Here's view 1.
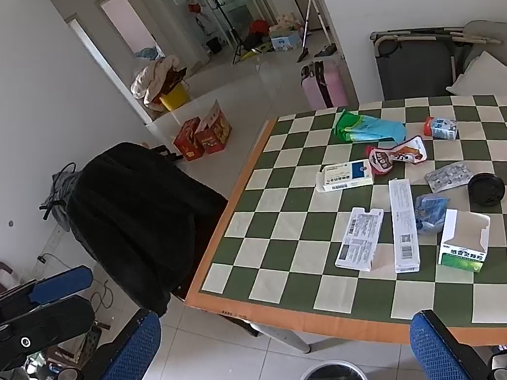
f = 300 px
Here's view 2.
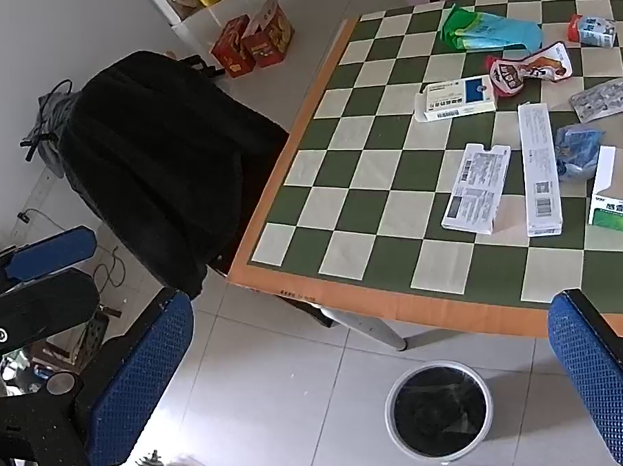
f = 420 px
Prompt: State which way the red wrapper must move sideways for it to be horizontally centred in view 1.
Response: left

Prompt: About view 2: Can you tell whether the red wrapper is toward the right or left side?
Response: right

